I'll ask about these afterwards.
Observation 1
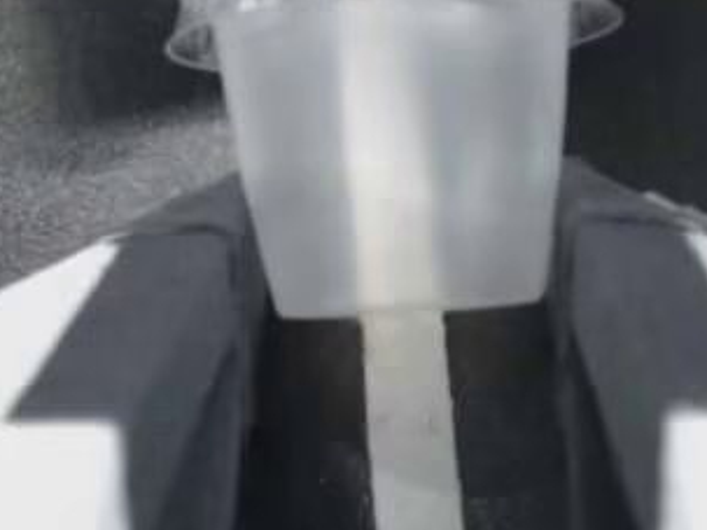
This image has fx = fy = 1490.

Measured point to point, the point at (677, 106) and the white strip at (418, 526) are 0.056 m apart.
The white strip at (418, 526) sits 0.151 m from the camera.
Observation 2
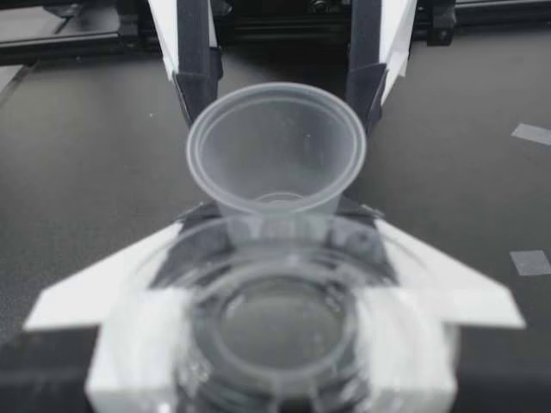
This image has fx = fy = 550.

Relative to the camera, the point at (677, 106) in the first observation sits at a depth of 0.166 m.
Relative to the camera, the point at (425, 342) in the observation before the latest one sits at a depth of 0.159 m.
